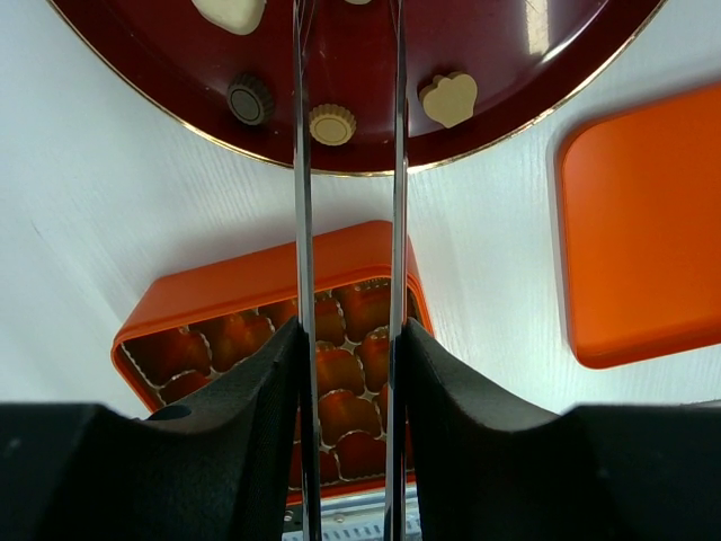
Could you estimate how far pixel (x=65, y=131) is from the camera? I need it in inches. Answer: About 9.5 in.
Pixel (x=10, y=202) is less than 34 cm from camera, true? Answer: Yes.
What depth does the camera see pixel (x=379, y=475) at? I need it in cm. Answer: About 32.4 cm.
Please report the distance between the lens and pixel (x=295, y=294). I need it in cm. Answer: About 22.7 cm.
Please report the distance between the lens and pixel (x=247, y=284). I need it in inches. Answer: About 9.8 in.
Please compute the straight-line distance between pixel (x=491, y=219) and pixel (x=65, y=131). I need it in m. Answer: About 0.249 m.
